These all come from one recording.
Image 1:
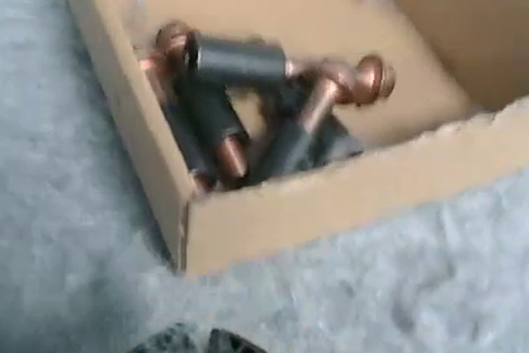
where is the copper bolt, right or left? right
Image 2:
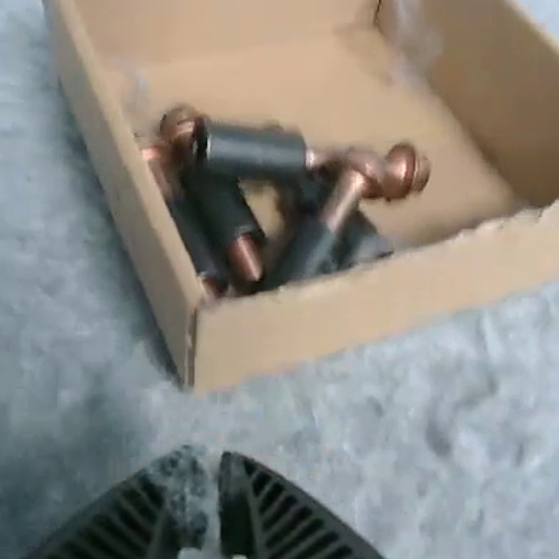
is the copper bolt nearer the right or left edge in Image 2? right
